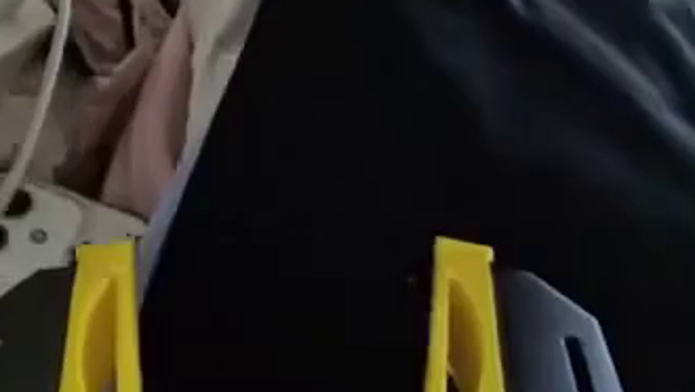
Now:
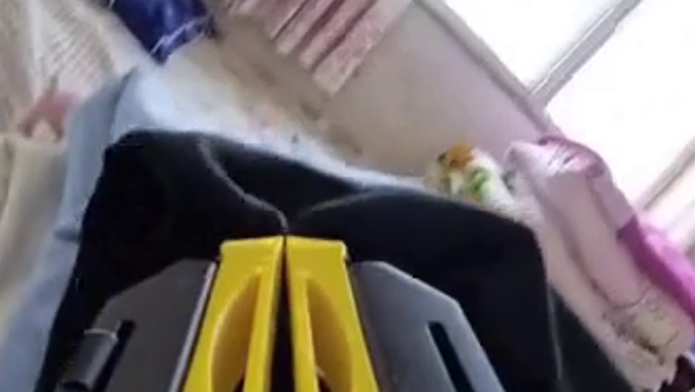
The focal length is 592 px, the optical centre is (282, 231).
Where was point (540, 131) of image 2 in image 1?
out of view
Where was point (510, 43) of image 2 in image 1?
out of view
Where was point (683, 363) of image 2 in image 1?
out of view
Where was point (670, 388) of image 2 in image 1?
out of view
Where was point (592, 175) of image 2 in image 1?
out of view
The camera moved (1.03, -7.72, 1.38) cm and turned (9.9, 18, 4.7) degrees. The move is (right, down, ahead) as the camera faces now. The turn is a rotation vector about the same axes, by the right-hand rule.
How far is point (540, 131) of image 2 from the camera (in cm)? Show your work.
In image 1: out of view, so can't triangulate
Depth by eye ~ 205.9 cm
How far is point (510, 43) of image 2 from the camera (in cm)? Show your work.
In image 1: out of view, so can't triangulate
Depth by eye ~ 210.8 cm
